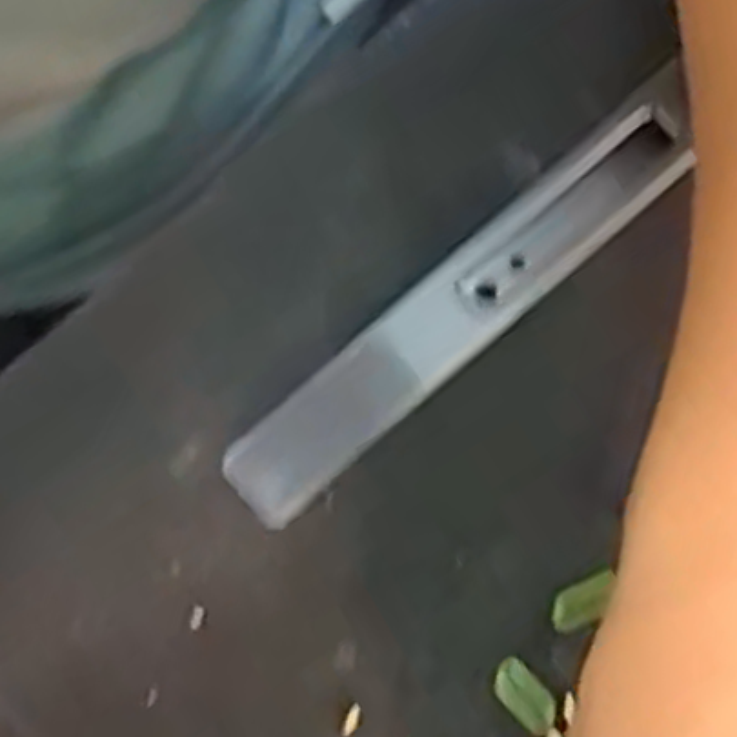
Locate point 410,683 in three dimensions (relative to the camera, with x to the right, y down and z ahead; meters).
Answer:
(0.012, 0.085, 0.320)

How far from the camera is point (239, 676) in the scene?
1.069 feet

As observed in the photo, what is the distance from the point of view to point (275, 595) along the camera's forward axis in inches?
12.93

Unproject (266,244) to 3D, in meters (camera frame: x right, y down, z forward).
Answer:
(-0.029, -0.037, 0.341)

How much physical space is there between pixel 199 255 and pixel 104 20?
8.8 centimetres

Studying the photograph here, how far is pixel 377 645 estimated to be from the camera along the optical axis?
32.3 centimetres

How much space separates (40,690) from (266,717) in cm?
6.2

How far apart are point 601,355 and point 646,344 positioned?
0.01 m

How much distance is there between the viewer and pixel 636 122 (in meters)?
0.32

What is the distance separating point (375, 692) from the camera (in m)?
0.32

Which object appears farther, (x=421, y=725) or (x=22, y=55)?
(x=22, y=55)

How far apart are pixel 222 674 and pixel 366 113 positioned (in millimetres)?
167

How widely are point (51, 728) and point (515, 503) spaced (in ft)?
0.46

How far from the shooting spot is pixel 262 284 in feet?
1.11

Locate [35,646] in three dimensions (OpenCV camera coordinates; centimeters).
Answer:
(-9.0, 7.5, 33.1)

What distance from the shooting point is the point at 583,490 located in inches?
12.67

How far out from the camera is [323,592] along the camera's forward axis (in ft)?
1.07

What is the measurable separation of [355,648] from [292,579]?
0.03 meters

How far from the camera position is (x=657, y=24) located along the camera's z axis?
13.47 inches
